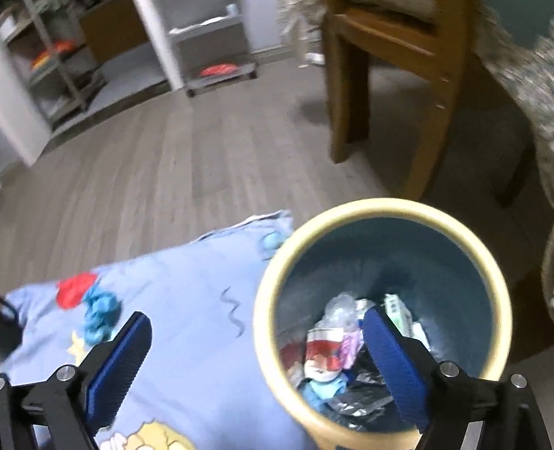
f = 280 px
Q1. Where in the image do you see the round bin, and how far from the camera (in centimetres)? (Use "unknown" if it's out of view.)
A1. x=386, y=254, 36.0 centimeters

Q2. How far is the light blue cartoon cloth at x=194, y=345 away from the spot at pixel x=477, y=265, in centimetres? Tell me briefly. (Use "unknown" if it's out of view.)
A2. roughly 31.7 centimeters

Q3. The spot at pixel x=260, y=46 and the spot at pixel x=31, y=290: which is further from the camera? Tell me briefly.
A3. Farther: the spot at pixel x=260, y=46

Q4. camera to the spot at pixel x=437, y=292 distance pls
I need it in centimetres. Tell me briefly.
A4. Depth: 33.8 centimeters.

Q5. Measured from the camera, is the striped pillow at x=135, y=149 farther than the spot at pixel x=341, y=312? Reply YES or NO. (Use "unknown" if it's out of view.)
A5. unknown

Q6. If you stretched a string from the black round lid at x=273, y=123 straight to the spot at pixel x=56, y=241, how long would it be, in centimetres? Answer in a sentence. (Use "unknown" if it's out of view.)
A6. unknown

